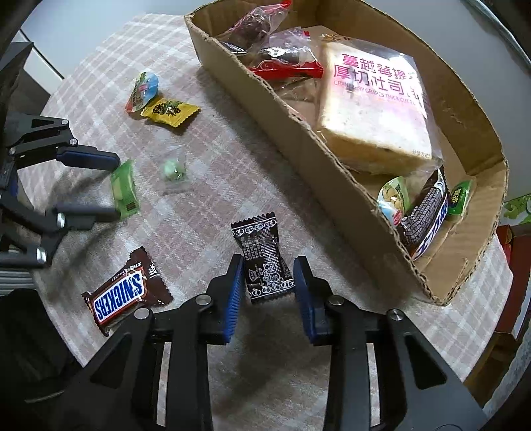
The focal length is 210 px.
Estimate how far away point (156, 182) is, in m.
0.135
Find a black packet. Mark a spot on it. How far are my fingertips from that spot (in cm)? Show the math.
Where the fingertips would meet: pixel (268, 266), depth: about 12.9 cm
Black packet: pixel (268, 276), depth: about 11.7 cm
Ahead = object depth - fingertip depth = 11.7 - 12.9 = -1.2 cm
Right of the fingertips: about 0.0 cm
Down from the fingertips: about 0.3 cm
Distance = sqrt(ahead^2 + right^2 + down^2) = sqrt((-1.2)^2 + 0.0^2 + 0.3^2) = 1.2 cm
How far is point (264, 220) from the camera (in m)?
0.126
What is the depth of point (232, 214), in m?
0.131
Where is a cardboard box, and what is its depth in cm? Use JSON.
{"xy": [347, 198], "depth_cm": 8.0}
